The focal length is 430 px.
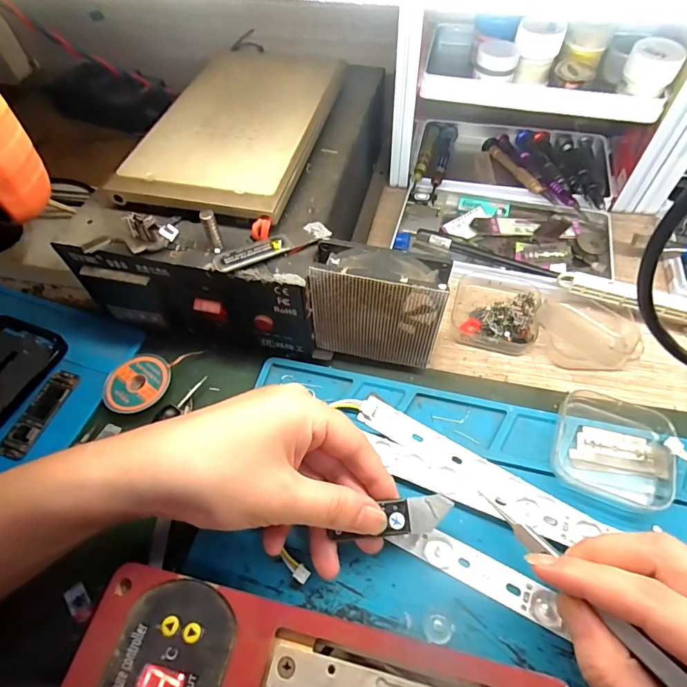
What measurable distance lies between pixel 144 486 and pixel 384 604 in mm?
140

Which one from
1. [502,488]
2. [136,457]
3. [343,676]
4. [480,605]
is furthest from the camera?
[502,488]

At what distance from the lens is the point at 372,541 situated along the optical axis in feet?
0.763

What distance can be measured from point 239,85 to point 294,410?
261 millimetres

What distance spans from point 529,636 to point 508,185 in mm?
350

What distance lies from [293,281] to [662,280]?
305mm

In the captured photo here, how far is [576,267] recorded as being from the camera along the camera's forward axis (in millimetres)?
355

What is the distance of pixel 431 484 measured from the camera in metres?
0.254

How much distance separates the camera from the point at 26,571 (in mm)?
195

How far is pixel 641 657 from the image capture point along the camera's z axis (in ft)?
0.564

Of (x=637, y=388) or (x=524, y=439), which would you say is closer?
(x=524, y=439)

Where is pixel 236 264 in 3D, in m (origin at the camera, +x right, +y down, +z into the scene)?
(-0.061, -0.045, 0.246)

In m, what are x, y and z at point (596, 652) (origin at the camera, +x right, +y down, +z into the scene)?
(0.104, 0.127, 0.177)

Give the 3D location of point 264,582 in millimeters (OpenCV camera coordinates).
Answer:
(-43, 131, 236)

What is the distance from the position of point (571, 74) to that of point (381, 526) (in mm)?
349

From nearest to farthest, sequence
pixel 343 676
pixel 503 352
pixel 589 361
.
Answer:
pixel 343 676 < pixel 589 361 < pixel 503 352

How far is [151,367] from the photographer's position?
30.4 centimetres

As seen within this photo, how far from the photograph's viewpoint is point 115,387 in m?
0.294

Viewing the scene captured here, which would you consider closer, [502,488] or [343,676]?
[343,676]

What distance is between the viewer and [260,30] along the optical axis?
1.383 feet

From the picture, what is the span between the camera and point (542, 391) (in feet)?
0.968

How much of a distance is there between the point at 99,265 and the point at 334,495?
20.1 cm

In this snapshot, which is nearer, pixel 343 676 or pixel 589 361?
pixel 343 676
